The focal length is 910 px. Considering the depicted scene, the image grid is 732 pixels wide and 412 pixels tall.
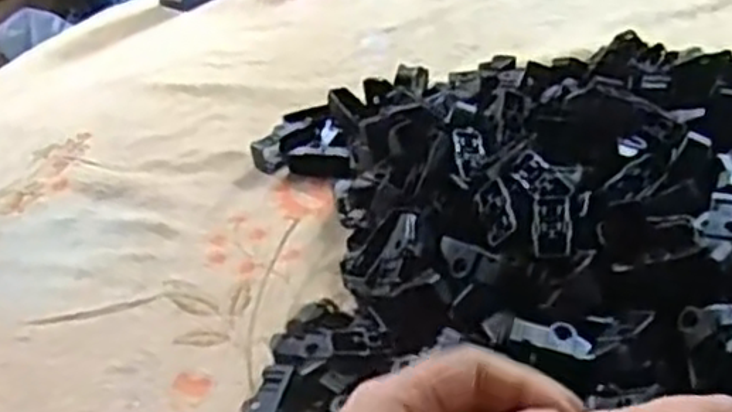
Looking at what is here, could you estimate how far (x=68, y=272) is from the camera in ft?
1.96

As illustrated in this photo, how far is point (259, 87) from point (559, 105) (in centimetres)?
32.9

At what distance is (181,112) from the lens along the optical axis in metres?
0.78

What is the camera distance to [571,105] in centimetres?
54.8

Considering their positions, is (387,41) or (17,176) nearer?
(17,176)

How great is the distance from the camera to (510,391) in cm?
31.0

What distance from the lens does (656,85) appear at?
574mm

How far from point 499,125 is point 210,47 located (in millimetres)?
427

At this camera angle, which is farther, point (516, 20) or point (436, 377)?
point (516, 20)

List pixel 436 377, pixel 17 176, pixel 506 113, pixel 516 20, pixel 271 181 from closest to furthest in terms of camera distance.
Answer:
pixel 436 377
pixel 506 113
pixel 271 181
pixel 17 176
pixel 516 20

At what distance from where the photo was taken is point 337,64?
2.740ft

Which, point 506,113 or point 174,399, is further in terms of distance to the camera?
point 506,113

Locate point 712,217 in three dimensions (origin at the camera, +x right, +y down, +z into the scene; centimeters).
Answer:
(17.4, 0.5, 46.0)

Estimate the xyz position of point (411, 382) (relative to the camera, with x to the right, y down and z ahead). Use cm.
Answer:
(1.5, 5.8, 30.2)

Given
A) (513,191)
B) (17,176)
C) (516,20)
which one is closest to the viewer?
(513,191)

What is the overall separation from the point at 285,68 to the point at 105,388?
1.357 feet

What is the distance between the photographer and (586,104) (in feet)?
1.77

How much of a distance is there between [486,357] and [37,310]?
35.0 centimetres

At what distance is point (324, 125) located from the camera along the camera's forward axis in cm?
69.2

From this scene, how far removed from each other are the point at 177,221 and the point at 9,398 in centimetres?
17.6

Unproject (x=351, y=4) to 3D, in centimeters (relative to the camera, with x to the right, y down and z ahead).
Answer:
(-1.5, -21.3, 95.3)

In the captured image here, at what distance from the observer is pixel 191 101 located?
0.80 m

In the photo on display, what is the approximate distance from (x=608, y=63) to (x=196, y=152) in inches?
12.61
